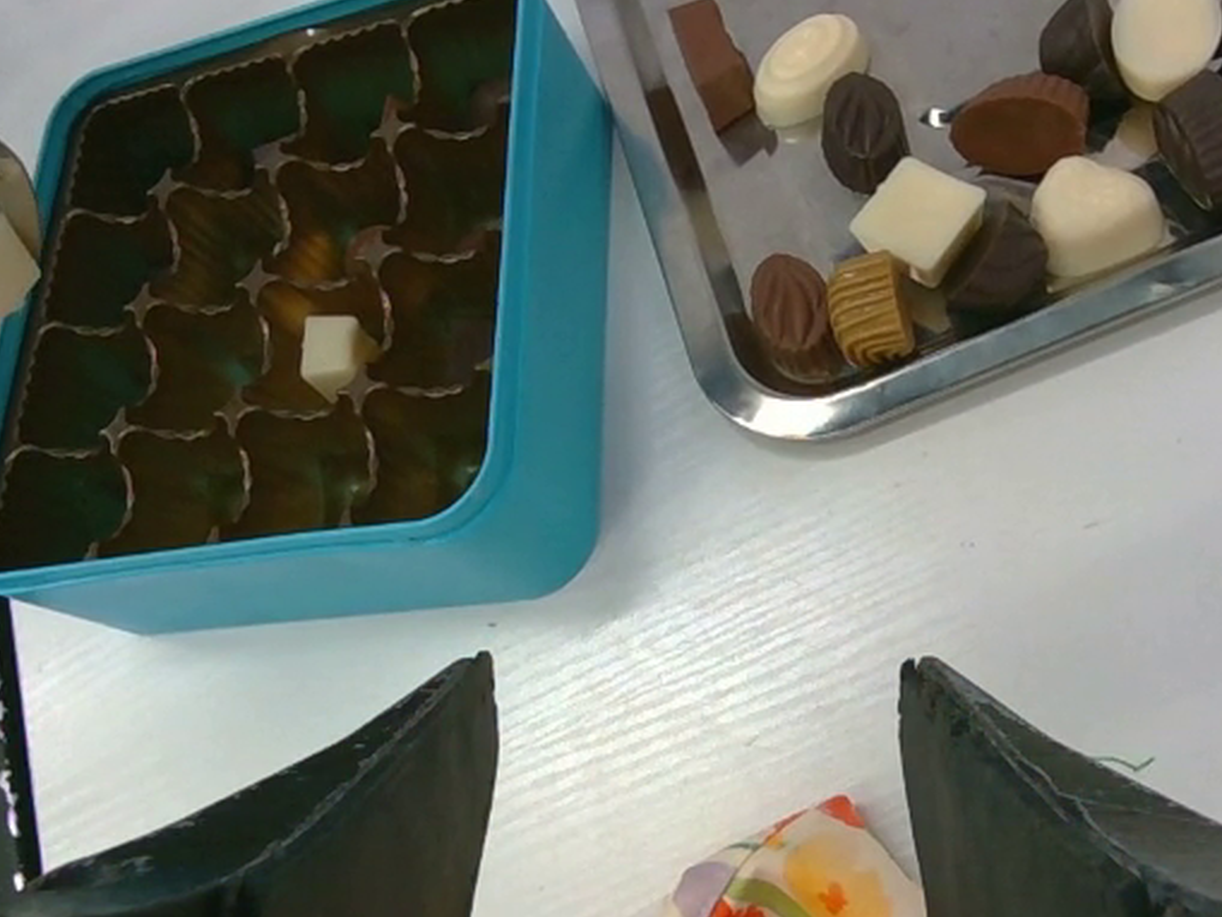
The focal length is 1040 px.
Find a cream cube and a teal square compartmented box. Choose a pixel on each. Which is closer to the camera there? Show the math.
Cream cube: pixel (918, 219), depth ≈ 28.0 cm
Teal square compartmented box: pixel (339, 162), depth ≈ 34.2 cm
Comparison: 28.0 < 34.2
Closer to the camera: cream cube
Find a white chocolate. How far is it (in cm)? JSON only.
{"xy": [819, 54], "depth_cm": 31.1}
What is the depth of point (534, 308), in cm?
27.2
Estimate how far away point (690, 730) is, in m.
0.28
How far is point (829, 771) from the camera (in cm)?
26.2
